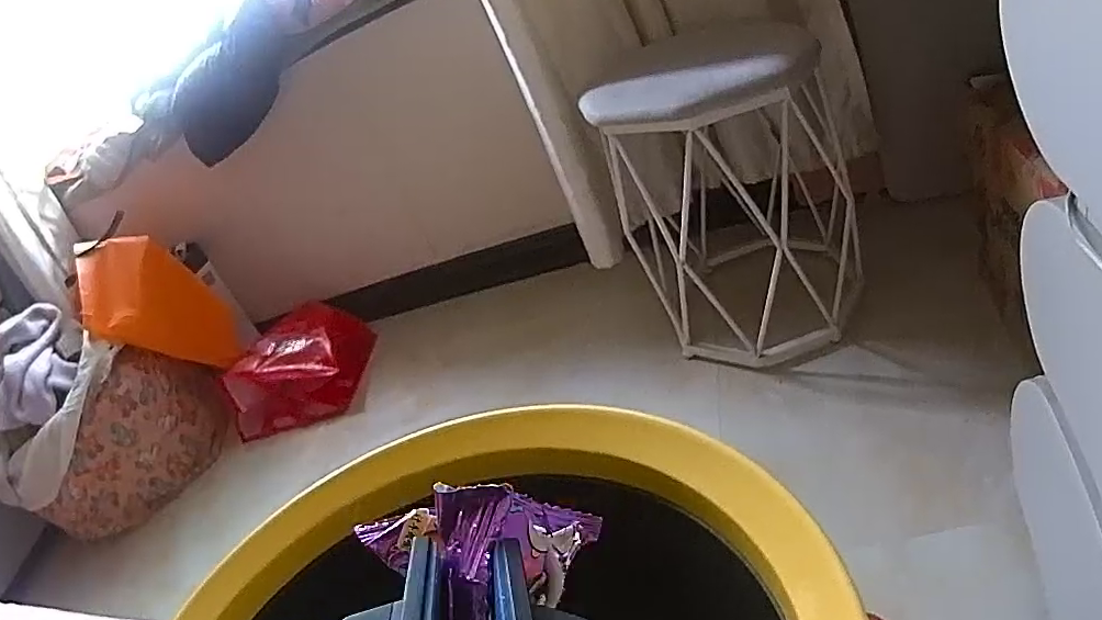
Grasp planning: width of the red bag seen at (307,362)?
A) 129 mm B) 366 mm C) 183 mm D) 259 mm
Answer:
B)
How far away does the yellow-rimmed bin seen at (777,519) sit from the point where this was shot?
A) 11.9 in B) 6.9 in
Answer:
B)
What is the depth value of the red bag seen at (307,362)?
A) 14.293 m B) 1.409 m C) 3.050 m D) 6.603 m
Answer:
B)
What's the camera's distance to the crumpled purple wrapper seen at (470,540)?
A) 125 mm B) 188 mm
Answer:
A)
